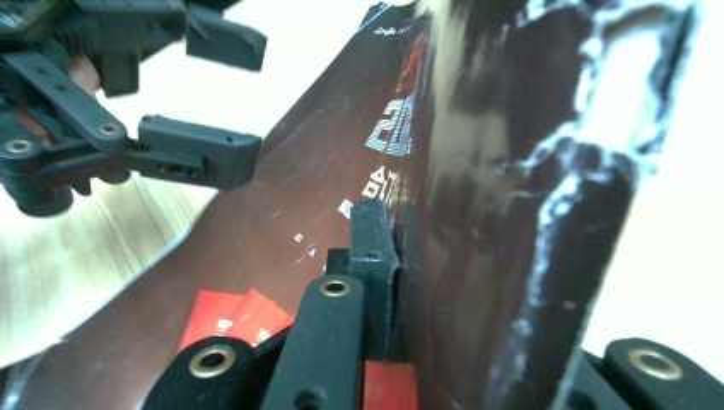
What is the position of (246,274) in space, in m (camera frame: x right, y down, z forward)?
(-0.058, 0.035, 0.188)

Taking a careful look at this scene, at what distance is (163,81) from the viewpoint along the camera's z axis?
0.319 metres

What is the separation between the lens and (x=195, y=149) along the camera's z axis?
0.422 feet

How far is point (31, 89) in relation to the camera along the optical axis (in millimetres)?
127

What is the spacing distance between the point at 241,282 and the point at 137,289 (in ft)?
0.202

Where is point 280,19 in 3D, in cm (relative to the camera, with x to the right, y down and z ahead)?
(-7.3, -16.8, 33.6)

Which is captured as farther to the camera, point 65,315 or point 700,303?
point 65,315

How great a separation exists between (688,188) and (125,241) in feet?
0.953

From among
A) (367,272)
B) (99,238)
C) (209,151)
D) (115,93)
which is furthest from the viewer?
(99,238)

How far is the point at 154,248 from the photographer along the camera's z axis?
0.694 ft

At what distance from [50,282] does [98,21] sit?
0.151 metres

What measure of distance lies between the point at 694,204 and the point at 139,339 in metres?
0.258

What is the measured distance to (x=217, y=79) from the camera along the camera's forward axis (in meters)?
0.300

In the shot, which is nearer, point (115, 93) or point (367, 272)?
point (367, 272)

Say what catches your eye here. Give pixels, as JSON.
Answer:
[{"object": "glossy cover sheet", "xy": [513, 171]}, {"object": "magazine", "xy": [282, 231]}]

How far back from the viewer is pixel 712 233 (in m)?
0.148

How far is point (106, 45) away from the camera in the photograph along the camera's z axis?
0.550ft

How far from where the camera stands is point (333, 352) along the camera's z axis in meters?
0.057
